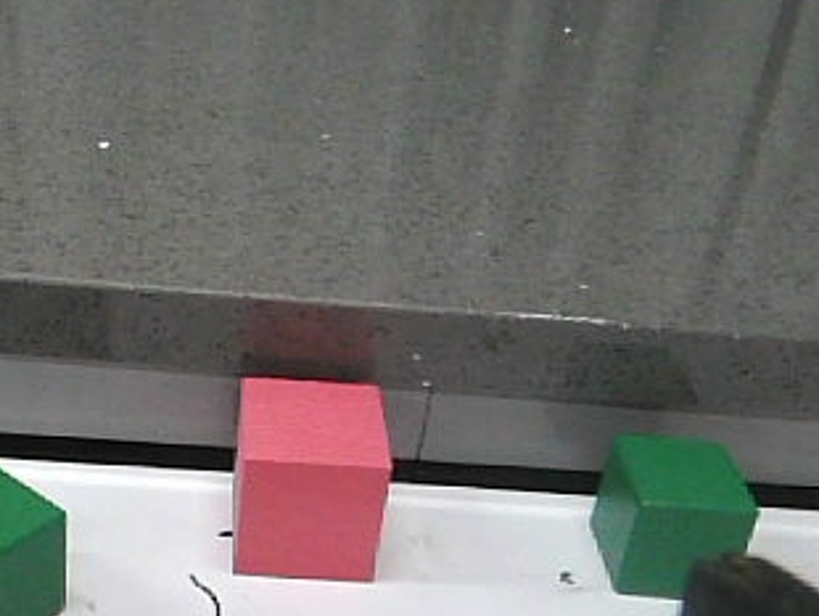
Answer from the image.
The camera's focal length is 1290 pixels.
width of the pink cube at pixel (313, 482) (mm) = 59
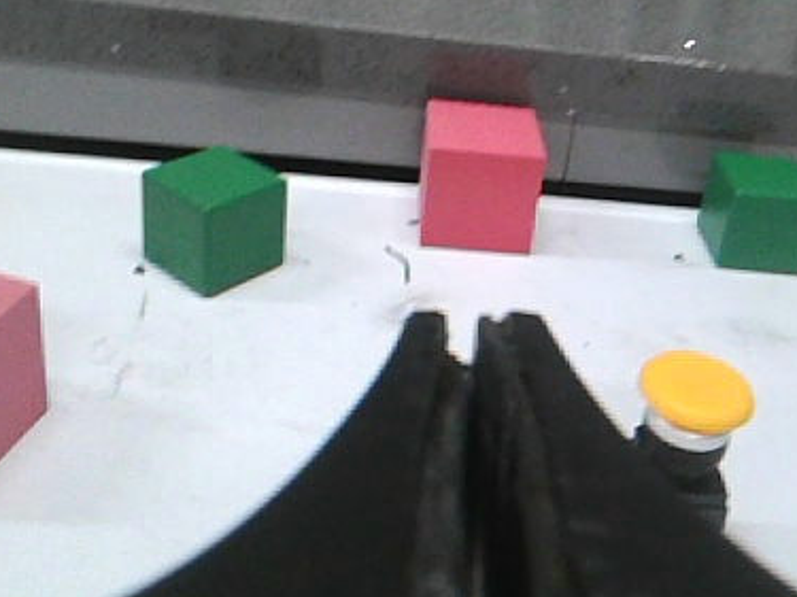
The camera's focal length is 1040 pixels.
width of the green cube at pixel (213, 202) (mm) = 63
